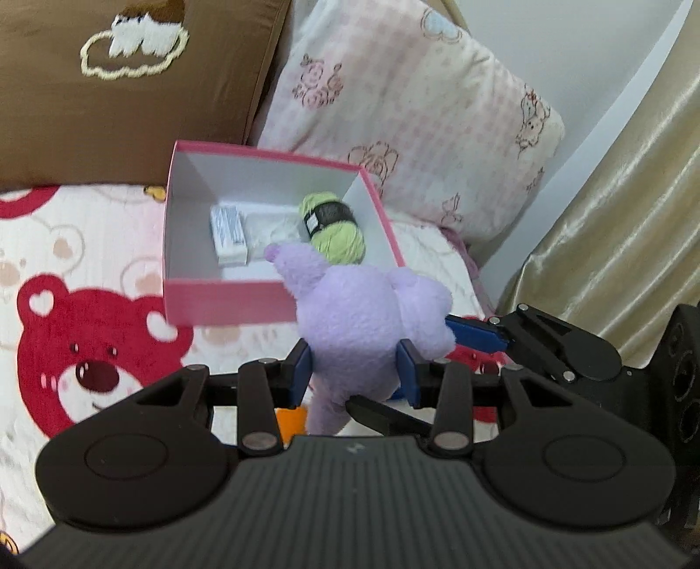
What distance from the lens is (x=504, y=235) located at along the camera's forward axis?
3.510 feet

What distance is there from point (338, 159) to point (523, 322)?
0.412 m

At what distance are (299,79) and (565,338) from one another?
45.2cm

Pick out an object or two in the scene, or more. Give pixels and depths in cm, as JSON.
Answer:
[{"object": "brown pillow", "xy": [131, 96], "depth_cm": 30.3}, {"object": "pink box", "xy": [228, 302], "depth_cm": 32.6}, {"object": "purple plush", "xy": [363, 324], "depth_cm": 14.4}, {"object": "white packet", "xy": [229, 237], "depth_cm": 42.0}, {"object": "green yarn ball", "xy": [335, 228], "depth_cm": 45.4}, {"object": "bedspread", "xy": [88, 245], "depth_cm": 32.6}]

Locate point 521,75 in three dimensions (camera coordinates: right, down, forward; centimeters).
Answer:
(41.0, -47.1, 61.6)

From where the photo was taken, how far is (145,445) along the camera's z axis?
51 mm

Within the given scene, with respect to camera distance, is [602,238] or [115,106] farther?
[602,238]

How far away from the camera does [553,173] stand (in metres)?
0.901

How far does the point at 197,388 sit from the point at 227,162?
0.399 m

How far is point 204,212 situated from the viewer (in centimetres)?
44.6

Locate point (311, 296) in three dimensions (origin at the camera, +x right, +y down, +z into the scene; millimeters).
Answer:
(-19, 13, 149)

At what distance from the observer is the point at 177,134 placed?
0.368 meters

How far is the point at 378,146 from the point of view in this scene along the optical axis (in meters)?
0.526

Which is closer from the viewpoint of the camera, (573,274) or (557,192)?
(573,274)

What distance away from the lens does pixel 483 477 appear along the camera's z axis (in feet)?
0.159

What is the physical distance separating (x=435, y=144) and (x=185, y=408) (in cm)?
57.4

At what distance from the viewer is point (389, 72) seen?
42.1 cm

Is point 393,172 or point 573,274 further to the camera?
point 573,274
